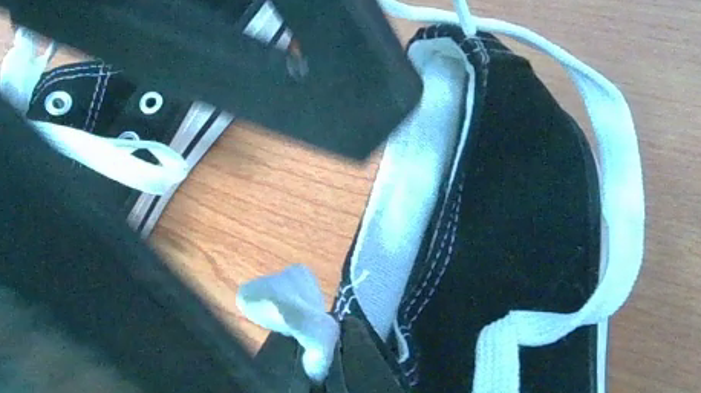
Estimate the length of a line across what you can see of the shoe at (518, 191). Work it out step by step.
Actual span ≈ 6.9 cm
Endpoints: (371, 193), (642, 190)
Span in the image = √((642 − 371)² + (193 − 190)²) = 271 px
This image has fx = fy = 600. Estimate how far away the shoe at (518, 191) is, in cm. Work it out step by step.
Depth = focal length × actual span / span in the image = 600 × 6.9 / 271 = 15.3 cm
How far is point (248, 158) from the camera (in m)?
0.239
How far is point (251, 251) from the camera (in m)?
0.217
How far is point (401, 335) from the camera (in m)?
0.145
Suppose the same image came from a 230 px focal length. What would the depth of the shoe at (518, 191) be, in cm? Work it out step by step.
Depth = focal length × actual span / span in the image = 230 × 6.9 / 271 = 5.9 cm
